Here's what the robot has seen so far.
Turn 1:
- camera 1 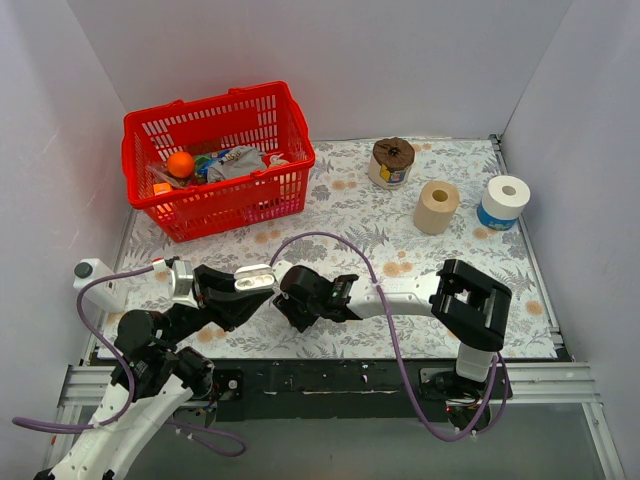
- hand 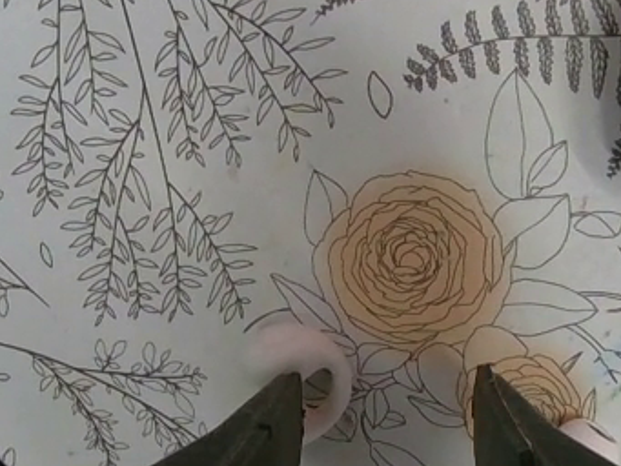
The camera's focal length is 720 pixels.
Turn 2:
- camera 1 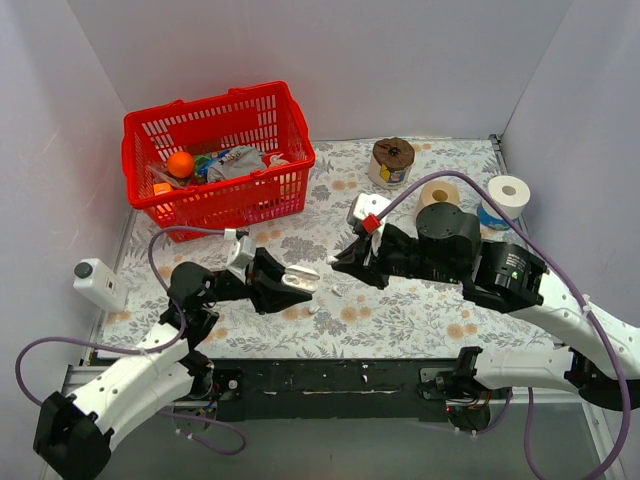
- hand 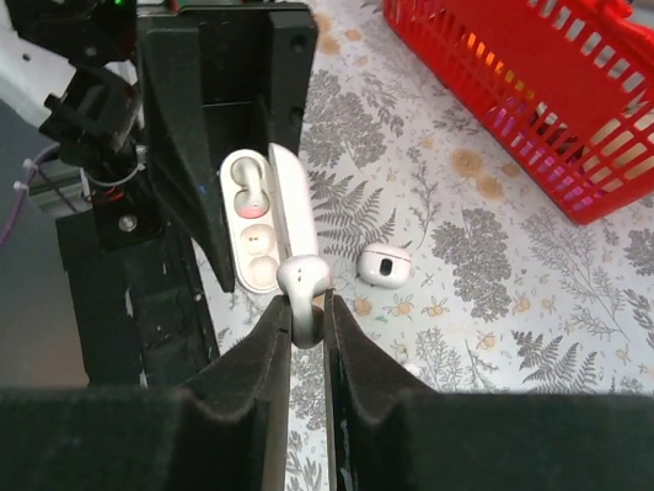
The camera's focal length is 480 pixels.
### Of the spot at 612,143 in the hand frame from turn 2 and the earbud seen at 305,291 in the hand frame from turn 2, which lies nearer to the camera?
Looks like the earbud seen at 305,291 in the hand frame from turn 2.

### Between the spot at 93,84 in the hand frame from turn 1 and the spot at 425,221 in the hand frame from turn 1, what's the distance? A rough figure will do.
About 3 inches.

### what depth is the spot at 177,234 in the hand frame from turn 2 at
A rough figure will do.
Around 21 inches.

